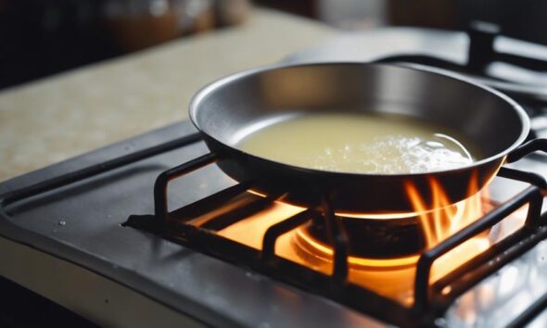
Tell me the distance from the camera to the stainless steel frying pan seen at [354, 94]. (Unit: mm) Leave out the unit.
911

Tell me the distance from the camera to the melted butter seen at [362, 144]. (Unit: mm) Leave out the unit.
838

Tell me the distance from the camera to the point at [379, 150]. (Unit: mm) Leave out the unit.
824

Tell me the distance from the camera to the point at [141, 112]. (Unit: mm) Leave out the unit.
1100

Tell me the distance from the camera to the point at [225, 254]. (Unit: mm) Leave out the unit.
727

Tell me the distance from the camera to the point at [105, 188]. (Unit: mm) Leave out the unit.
834

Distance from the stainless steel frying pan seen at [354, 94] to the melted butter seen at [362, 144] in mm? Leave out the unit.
84

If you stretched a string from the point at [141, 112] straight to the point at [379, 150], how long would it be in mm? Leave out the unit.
348

